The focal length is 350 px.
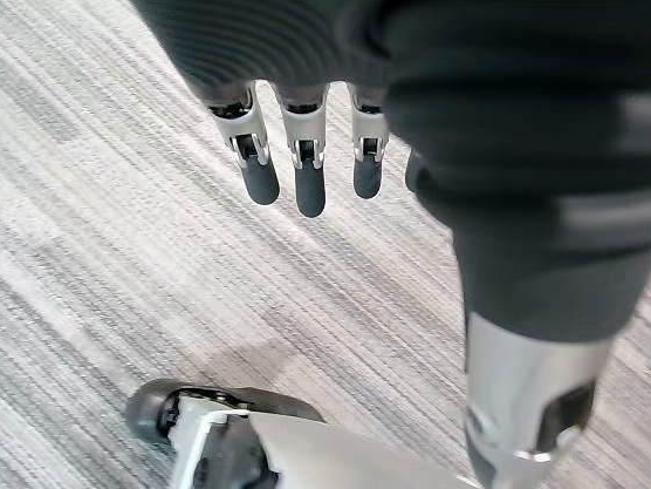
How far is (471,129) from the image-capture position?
4.7 centimetres

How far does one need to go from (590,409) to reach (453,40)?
0.074m

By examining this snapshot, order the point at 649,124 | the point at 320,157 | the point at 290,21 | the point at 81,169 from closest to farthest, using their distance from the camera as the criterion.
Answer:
the point at 649,124 → the point at 290,21 → the point at 320,157 → the point at 81,169

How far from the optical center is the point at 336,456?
0.382 ft

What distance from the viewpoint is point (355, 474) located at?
0.347 feet

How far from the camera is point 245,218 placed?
1.498 feet

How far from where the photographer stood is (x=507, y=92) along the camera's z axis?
0.043 meters

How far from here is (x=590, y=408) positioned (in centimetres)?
6.8

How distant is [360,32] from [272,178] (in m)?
0.113

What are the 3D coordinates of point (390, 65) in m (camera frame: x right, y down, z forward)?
(0.010, -0.029, 0.057)

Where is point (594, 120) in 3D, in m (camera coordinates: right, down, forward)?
(0.032, -0.015, 0.041)

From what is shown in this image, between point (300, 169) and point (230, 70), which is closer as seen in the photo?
point (230, 70)

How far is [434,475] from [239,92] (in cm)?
12.2

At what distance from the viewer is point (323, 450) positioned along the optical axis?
0.397 ft

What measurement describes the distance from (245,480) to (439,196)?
0.132 metres

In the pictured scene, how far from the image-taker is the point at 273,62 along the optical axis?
7.5 centimetres

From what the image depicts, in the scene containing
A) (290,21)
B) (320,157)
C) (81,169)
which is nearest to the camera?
(290,21)

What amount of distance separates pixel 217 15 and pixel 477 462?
0.108 meters

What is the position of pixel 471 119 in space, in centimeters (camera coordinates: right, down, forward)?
(1.9, -1.6, 4.6)

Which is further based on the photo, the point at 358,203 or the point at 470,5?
the point at 358,203

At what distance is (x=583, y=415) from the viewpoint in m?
0.068

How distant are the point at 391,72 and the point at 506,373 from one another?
56 millimetres

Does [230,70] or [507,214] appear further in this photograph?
[230,70]
